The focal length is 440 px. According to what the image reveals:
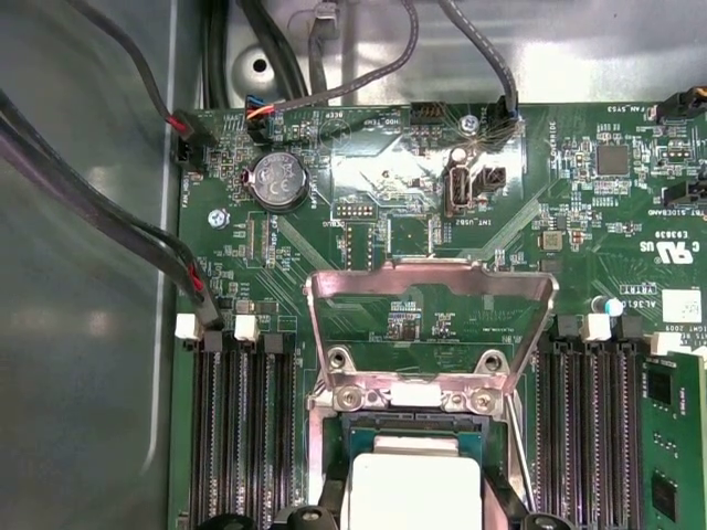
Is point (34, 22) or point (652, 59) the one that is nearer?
point (34, 22)

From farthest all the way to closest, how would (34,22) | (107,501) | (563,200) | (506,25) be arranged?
(506,25)
(563,200)
(107,501)
(34,22)

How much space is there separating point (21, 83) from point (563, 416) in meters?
0.18

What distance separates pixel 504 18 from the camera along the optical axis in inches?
7.09

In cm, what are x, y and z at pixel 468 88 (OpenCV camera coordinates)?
(4.7, -7.4, 17.8)

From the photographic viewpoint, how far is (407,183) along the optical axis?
164mm

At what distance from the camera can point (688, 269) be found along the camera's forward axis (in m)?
0.15

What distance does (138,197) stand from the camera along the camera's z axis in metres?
0.15

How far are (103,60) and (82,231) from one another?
2.03 inches

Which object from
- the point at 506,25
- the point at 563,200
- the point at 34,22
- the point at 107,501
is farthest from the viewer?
the point at 506,25

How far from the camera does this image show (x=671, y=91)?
0.17 metres

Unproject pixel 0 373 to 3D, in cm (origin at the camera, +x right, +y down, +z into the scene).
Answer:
(-7.7, 2.3, 9.4)

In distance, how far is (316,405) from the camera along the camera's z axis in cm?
15.8

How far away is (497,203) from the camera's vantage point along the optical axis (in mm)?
161

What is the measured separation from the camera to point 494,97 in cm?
17.7

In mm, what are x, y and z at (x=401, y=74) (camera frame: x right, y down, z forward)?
(20, -81, 181)

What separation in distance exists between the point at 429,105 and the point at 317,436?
0.419ft

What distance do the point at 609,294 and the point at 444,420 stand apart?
0.243 ft

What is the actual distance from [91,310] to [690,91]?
0.20 meters

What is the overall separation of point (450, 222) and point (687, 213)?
0.09 metres

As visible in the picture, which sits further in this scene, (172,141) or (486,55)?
(172,141)

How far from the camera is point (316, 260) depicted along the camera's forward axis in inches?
6.45

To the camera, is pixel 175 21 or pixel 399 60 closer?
pixel 399 60
